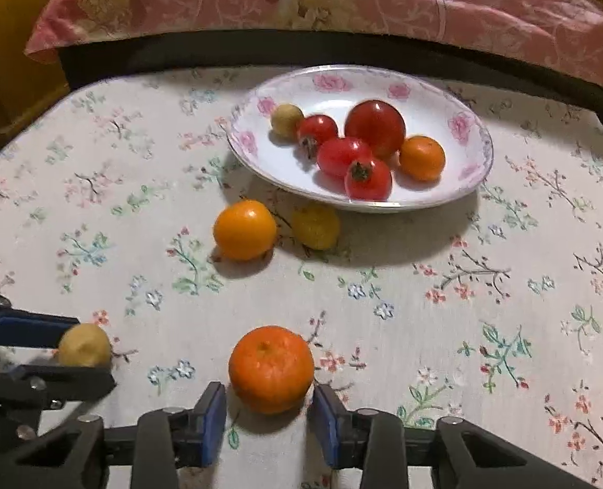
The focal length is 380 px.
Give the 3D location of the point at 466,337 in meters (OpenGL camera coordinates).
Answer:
(0.086, -0.045, -0.184)

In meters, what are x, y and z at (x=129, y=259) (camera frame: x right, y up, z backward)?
(-0.105, -0.007, -0.221)

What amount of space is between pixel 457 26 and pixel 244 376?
334 millimetres

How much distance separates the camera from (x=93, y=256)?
0.734 ft

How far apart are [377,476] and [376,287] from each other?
0.481 feet

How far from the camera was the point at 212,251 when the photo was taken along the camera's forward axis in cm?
22.4

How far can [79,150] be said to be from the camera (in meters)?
0.31

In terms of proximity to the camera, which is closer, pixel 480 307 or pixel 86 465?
pixel 86 465

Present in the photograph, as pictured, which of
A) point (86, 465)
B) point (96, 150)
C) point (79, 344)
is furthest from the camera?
point (96, 150)

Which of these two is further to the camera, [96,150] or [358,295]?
[96,150]

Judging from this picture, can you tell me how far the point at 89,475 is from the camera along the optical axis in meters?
0.06

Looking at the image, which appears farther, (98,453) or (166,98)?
(166,98)

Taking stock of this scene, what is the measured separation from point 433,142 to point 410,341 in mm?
134

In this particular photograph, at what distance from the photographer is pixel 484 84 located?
318mm

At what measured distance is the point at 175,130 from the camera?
31.9 cm

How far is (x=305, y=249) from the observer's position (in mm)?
225

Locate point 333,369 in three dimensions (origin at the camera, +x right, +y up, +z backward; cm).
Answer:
(1.6, -5.8, -17.5)

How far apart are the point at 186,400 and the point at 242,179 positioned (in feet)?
0.52

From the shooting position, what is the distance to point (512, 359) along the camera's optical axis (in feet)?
0.57

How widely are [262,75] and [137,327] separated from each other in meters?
0.29

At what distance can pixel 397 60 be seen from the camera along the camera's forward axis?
0.34 metres

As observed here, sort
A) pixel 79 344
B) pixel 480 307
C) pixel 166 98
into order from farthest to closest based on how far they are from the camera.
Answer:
1. pixel 166 98
2. pixel 480 307
3. pixel 79 344

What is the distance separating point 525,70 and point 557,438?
310 millimetres
